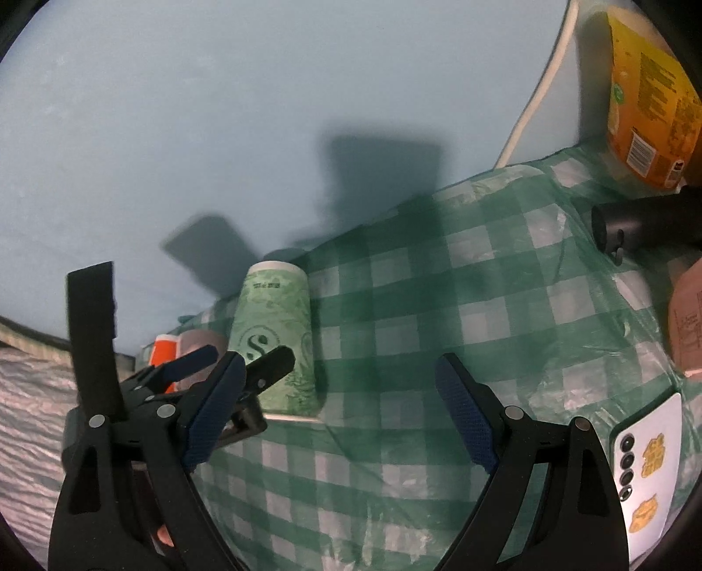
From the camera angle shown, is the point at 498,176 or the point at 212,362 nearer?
the point at 498,176

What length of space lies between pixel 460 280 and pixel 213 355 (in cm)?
21.7

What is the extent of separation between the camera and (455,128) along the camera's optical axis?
156 millimetres

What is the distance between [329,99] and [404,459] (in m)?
0.248

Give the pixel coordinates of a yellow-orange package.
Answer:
(645, 96)

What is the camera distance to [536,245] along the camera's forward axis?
0.160 metres

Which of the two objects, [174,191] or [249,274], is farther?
[249,274]

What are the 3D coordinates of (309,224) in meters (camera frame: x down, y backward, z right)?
(-0.056, -0.242, -0.029)

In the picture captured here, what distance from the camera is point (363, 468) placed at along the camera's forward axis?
0.181m

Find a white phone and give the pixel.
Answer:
(649, 465)

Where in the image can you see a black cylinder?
[635, 224]

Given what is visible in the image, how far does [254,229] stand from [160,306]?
0.792 feet

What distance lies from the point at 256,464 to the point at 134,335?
42.6 cm

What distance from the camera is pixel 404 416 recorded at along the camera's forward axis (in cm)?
18.0

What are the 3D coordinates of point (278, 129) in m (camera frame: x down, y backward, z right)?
(-0.098, -0.148, -0.039)

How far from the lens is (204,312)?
0.371m

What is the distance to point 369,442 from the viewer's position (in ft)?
0.613

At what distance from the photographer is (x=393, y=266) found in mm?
224

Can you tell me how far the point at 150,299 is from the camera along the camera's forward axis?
32.4 centimetres

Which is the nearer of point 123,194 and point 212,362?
point 123,194
